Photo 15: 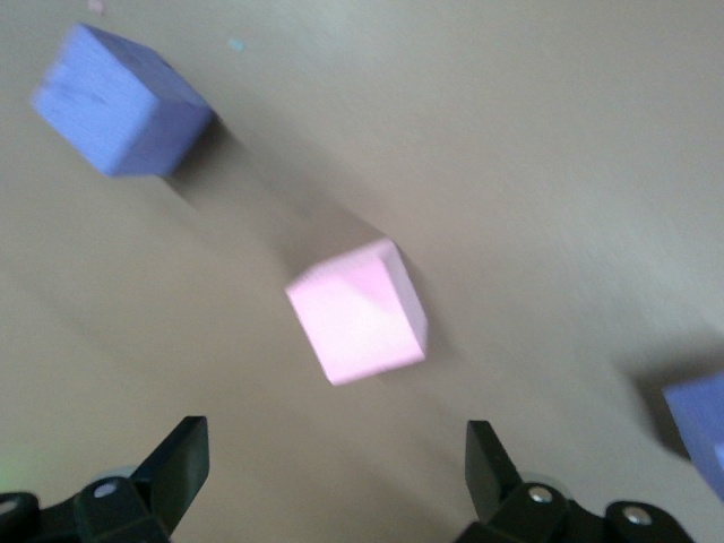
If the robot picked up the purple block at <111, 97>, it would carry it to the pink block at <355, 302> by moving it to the right in the frame.
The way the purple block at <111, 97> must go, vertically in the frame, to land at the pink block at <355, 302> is down.
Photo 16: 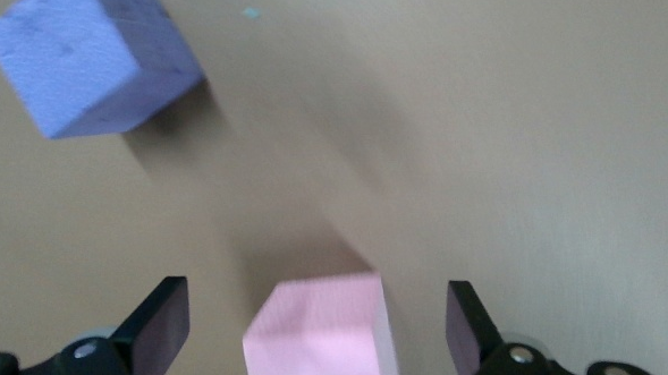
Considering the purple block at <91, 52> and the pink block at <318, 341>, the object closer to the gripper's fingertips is the pink block.
